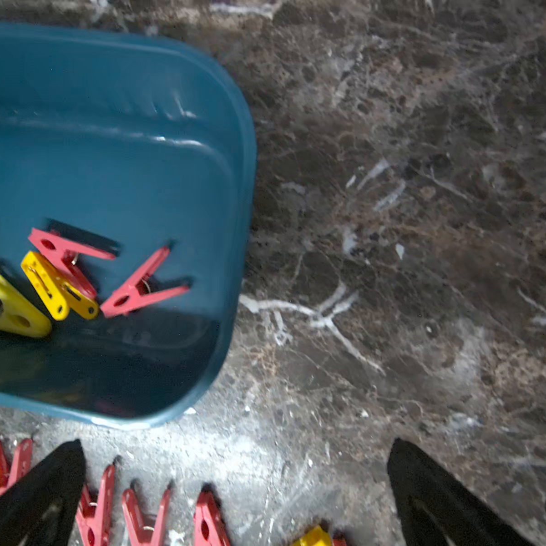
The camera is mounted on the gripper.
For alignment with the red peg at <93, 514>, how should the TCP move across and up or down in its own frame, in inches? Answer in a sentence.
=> The in-plane displacement from the gripper axis to the red peg at <93, 514> amounts to 3.7 inches to the left and 5.2 inches down.
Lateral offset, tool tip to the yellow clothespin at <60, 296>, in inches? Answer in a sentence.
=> The lateral move that lines the hand up with the yellow clothespin at <60, 296> is 4.1 inches to the left.
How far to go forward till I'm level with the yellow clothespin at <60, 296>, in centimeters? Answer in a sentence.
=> Along the gripper's pointing direction, the yellow clothespin at <60, 296> lies ahead of the fingertips by 9.5 centimeters.
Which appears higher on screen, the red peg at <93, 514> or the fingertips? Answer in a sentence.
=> The fingertips are higher in the 2D image.
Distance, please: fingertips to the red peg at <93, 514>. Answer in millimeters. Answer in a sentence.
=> Measured from the fingertips, the red peg at <93, 514> is 170 millimeters away.
